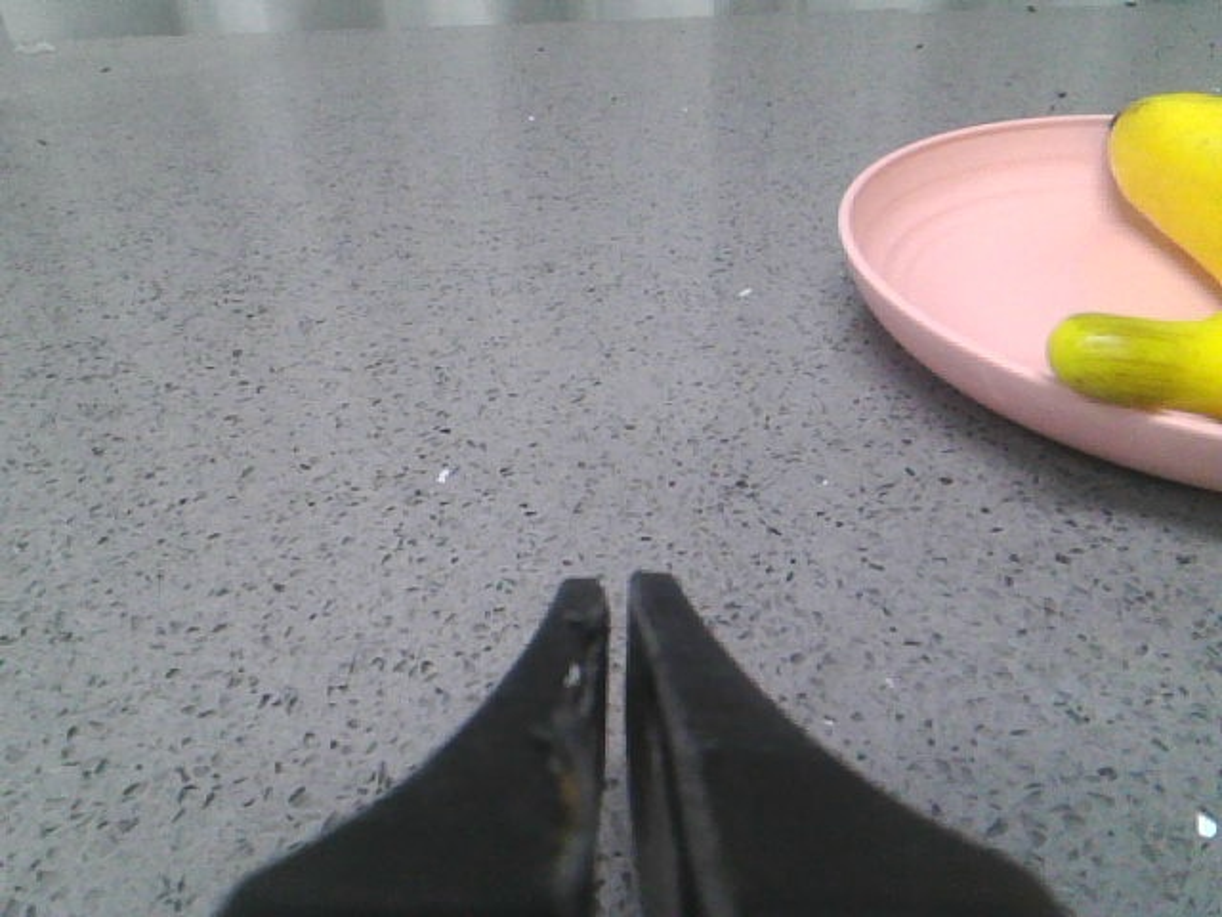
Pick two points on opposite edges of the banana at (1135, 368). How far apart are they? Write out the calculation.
Physical size ≈ 1.8 cm
Edge pixels: (1135, 318), (1135, 407)
Size in pixels = 407 − 318 = 89 px
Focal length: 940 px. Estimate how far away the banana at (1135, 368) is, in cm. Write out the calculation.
Depth = focal length × physical size ÷ size in pixels = 940 × 1.8 ÷ 89 = 19.0 cm
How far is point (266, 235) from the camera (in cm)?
33.4
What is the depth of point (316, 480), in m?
0.217
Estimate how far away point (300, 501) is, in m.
0.210
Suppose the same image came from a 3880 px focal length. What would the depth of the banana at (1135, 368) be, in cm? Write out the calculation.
Depth = focal length × physical size ÷ size in pixels = 3880 × 1.8 ÷ 89 = 78.5 cm
